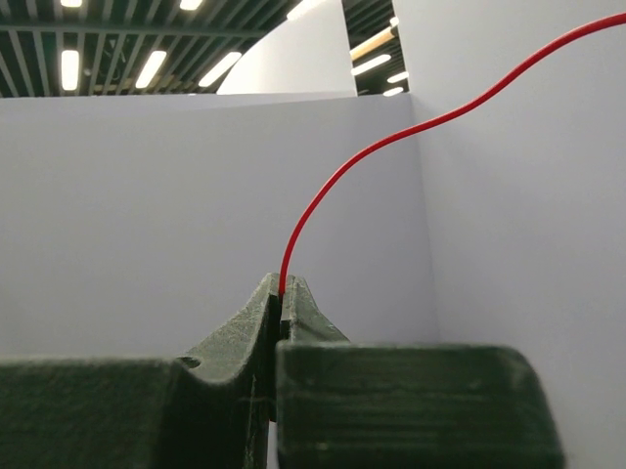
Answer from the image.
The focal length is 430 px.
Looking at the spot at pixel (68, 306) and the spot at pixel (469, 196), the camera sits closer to the spot at pixel (68, 306).
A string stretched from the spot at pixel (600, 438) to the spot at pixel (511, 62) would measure 26.5 inches.
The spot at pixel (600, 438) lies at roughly 28.9 inches from the camera.
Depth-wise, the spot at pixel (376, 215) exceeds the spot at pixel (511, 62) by 9.5 inches.
